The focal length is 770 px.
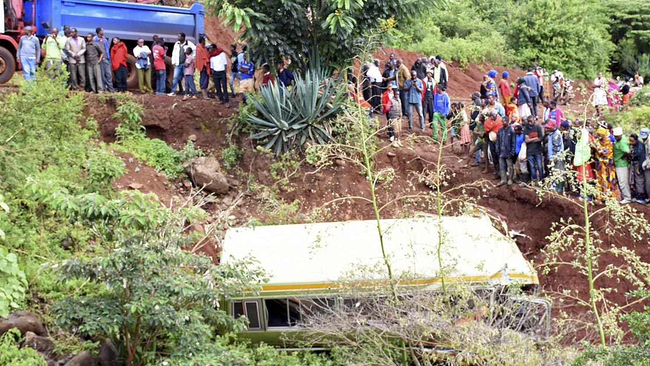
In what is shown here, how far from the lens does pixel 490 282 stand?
1005 cm

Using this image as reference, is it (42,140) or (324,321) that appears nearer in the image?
(324,321)

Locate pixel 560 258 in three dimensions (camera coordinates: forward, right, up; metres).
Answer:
(12.88, 3.93, -1.26)

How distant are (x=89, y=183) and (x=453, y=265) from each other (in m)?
6.26

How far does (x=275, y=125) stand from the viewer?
15.2 meters

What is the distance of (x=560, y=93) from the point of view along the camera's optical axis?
73.1 feet

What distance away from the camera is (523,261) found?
10542mm

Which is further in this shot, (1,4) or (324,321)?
(1,4)

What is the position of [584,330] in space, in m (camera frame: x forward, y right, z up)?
(10.49, 3.53, -2.01)

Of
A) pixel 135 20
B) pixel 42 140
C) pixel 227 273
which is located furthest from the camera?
pixel 135 20

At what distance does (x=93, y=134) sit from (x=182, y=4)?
32.2 feet

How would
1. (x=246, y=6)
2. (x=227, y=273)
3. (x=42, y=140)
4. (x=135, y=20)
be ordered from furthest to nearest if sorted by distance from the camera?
1. (x=135, y=20)
2. (x=246, y=6)
3. (x=42, y=140)
4. (x=227, y=273)

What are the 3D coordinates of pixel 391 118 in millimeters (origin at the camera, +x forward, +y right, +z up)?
(16047, 1392, 1350)

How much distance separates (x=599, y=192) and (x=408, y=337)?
2.74 m

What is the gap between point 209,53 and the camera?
16915mm

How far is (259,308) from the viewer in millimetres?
10592

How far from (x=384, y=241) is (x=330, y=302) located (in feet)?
4.21

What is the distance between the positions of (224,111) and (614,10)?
20.3 meters

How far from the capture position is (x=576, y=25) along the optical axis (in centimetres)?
2695

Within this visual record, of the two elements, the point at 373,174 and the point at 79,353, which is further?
the point at 373,174

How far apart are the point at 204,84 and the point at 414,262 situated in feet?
29.4

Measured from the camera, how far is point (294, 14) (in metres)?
15.0

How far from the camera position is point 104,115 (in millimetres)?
16143
